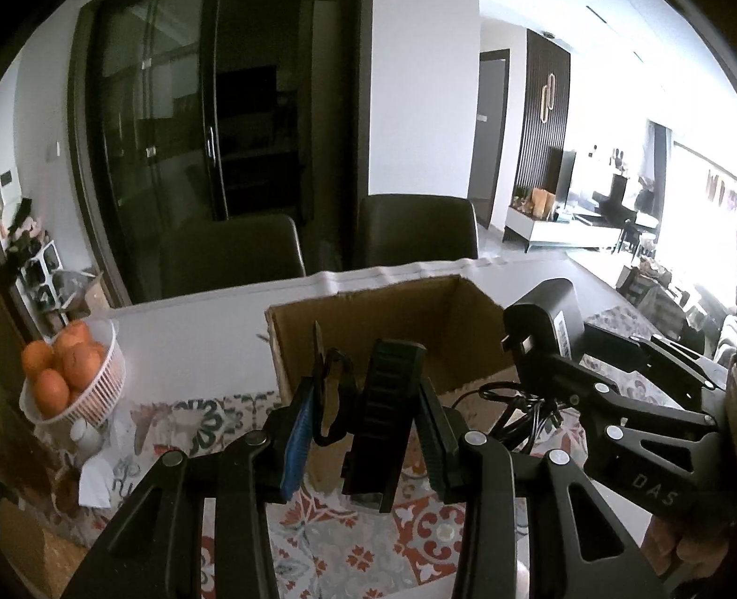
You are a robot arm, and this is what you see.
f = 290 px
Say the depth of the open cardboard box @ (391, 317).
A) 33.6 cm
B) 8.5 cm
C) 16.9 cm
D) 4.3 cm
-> A)
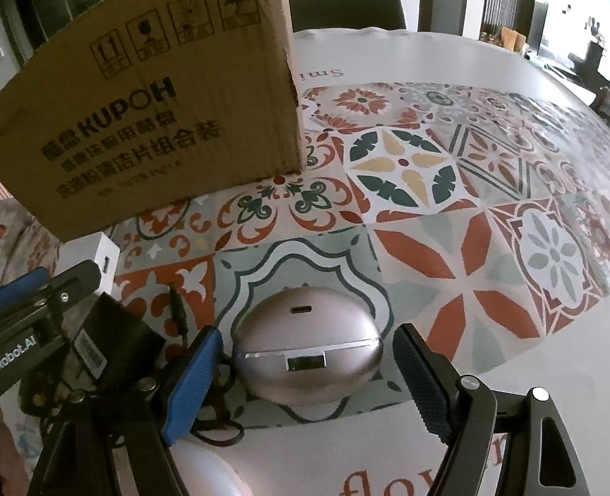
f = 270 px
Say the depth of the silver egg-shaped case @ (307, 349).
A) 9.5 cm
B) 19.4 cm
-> A)
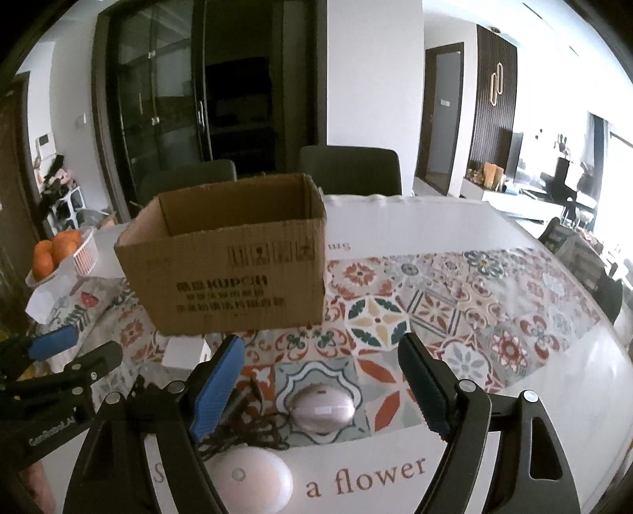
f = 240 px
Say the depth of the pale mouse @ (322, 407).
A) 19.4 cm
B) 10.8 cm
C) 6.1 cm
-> A)
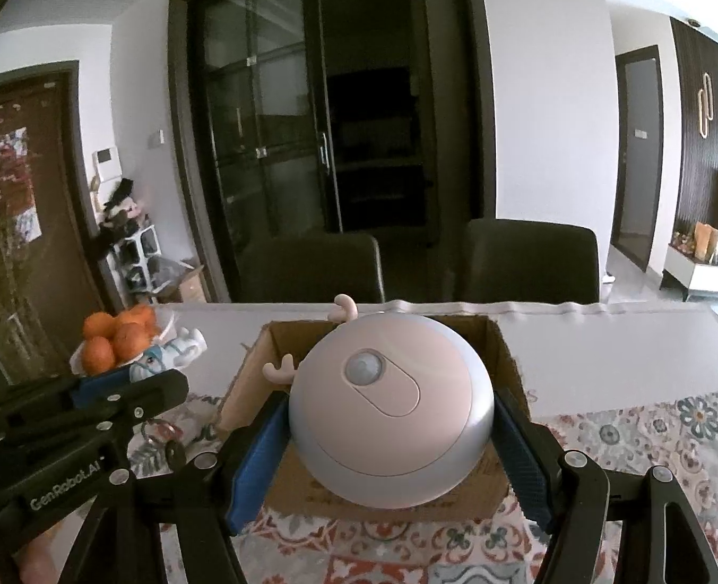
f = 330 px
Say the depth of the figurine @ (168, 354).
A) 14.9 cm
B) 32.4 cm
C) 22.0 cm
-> A)
